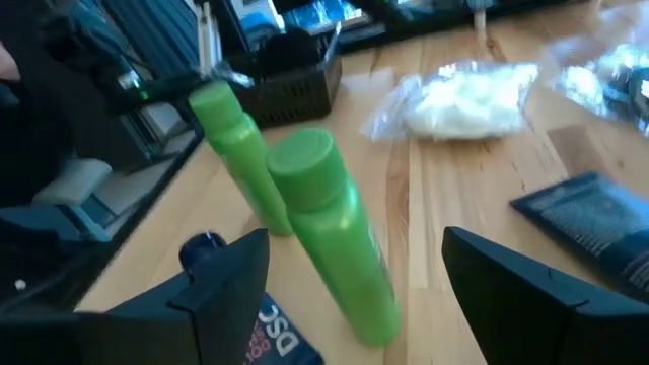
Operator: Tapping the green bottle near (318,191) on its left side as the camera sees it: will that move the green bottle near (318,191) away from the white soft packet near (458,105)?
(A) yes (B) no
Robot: (B) no
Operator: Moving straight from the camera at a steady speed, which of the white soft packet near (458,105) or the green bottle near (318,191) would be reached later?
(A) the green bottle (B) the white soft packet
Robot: (B) the white soft packet
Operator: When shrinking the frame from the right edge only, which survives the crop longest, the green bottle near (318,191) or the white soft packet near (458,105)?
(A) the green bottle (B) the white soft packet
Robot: (A) the green bottle
